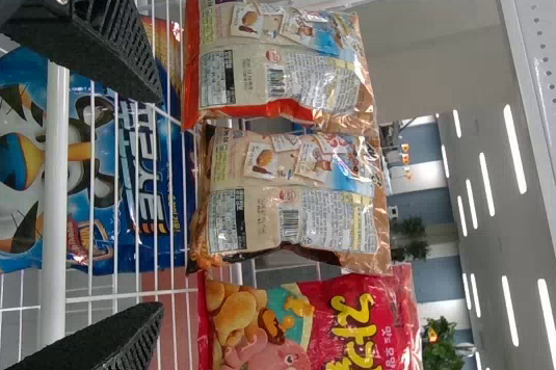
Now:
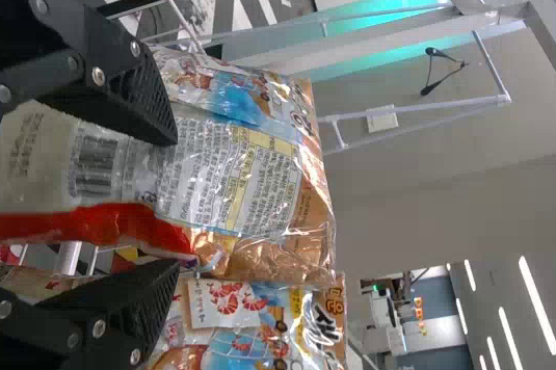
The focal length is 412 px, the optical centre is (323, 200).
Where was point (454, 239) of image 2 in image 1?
[442, 92]
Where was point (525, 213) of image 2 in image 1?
[508, 69]
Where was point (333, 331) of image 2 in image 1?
[374, 154]
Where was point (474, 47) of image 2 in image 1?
out of view
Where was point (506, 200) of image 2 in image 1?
[492, 57]
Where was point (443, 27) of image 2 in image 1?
out of view
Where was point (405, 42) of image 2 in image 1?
out of view
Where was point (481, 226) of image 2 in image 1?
[467, 80]
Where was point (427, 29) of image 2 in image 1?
out of view
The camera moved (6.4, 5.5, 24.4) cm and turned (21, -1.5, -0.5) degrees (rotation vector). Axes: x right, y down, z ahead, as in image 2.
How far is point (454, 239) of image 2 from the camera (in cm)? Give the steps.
In image 1: (442, 92)
Lens distortion: small
Without the rotation = (442, 92) rotated by (-21, 1.5, 0.5) degrees = (451, 246)
Shift in y = 246 - 239 = 7 px, too small to triangulate
Estimated depth ≈ 175.1 cm
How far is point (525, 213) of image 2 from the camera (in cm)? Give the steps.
In image 1: (508, 69)
Lens distortion: small
Without the rotation = (508, 69) rotated by (-21, 1.5, 0.5) degrees = (513, 225)
Shift in x = 513 - 525 = -12 px
Pixels from centre = 513 - 323 = 190 px
Depth = (focal length · move right - pixels from centre · move ahead) / shift = (412 · 6.4 - 190 · 24.4) / (-12) = (2636.8 - 4636) / (-12) = -1999.2 / (-12) = 166.6 cm
